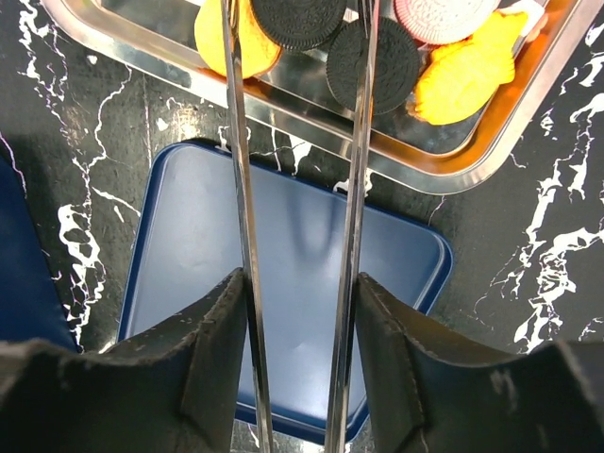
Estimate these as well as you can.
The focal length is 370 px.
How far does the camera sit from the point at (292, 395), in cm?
27.7
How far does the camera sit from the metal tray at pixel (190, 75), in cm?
19.0
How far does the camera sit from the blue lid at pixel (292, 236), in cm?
23.0
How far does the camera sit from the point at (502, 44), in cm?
17.3
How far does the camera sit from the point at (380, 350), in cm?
9.6
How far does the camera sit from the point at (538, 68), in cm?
18.1
